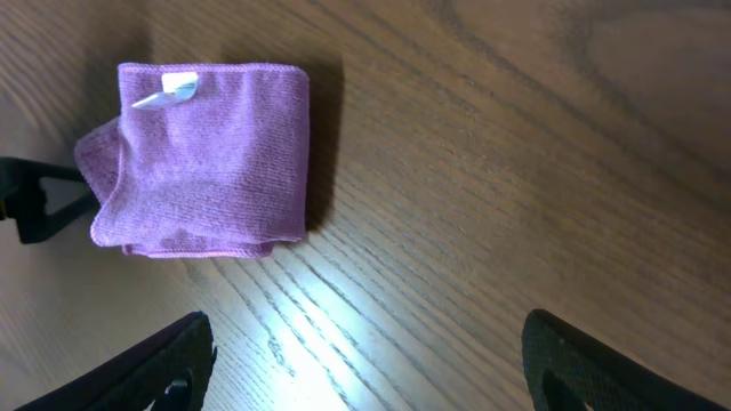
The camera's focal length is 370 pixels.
Q: If I'm looking through this camera, how far away is the point at (197,37)?
A: About 10.6 inches.
Q: Which one is closer up, the point at (701,54) or the point at (142,99)?
A: The point at (701,54).
Q: Let me know the depth of the point at (546,365).
A: About 3.3 inches.
Q: So how far away from us is the point at (111,140) in this picture?
A: About 9.2 inches.
Q: What distance is the point at (664,130) from the camera at?
A: About 6.4 inches.
